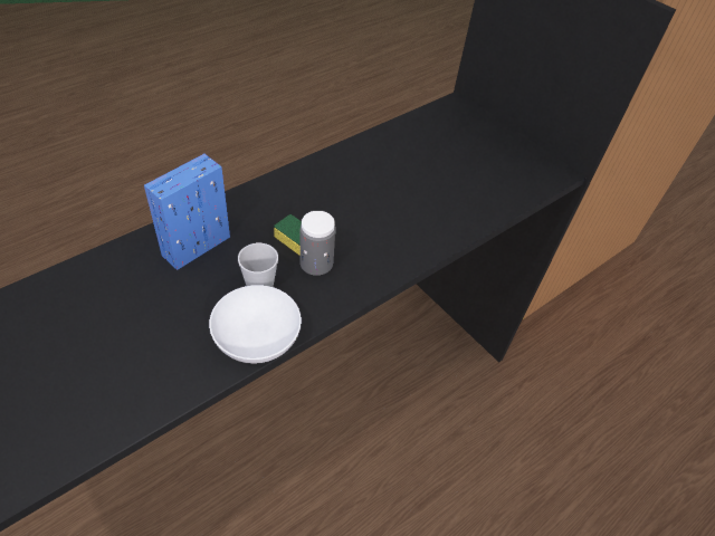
If I'm looking through this camera, how far away is the jar located at (317, 242)?
[A] 1.26m
[B] 0.72m
A
I wonder if pixel (139, 219) is further away from the camera than the bowl located at (255, 324).
[A] No
[B] Yes
B
From where this photo was taken, how far away is pixel (270, 295)?
[A] 0.39m
[B] 0.70m
[C] 2.23m
[D] 1.25m
D
please estimate depth for the sponge located at (289, 232)
[A] 1.38m
[B] 2.55m
A
What distance separates the box located at (189, 210) from the camera?
[A] 4.51m
[B] 1.24m
[C] 8.61m
[D] 2.37m
B
Report the depth value at pixel (274, 380).
[A] 3.75m
[B] 2.22m
[C] 1.31m
B
